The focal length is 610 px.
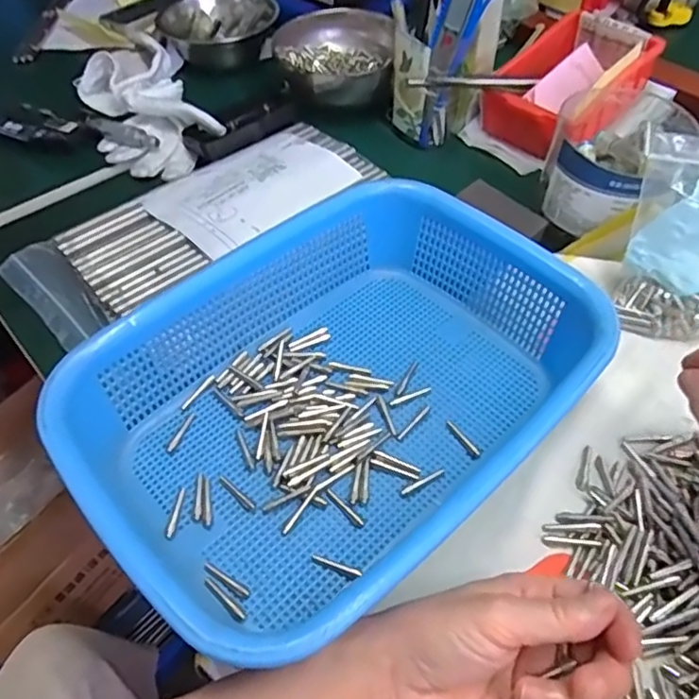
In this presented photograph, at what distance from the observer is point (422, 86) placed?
516 mm

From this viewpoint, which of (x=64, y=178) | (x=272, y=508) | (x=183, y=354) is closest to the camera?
(x=272, y=508)

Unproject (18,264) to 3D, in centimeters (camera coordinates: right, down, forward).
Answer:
(-25.6, -6.5, 47.4)

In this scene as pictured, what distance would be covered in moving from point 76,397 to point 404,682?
0.215 metres

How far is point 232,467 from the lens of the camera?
0.363 metres

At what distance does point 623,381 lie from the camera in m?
0.403

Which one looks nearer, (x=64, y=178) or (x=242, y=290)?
(x=242, y=290)

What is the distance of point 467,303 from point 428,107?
212 millimetres

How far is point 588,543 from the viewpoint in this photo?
331mm

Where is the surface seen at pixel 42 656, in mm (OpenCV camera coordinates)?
(-294, 295, 588)

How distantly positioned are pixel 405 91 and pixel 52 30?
1.618 feet

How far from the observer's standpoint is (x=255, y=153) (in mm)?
534

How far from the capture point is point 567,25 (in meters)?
0.574

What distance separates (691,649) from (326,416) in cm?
22.2

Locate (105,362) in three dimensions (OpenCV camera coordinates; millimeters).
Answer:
(-136, 7, 341)

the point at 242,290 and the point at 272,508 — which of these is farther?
the point at 242,290

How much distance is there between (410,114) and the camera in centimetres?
54.7

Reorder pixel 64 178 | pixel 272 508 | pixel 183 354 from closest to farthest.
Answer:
pixel 272 508
pixel 183 354
pixel 64 178

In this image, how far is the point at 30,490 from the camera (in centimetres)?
73.9

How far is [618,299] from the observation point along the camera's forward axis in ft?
1.402

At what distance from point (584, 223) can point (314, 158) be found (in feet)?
0.741

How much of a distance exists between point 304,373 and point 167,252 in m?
0.148
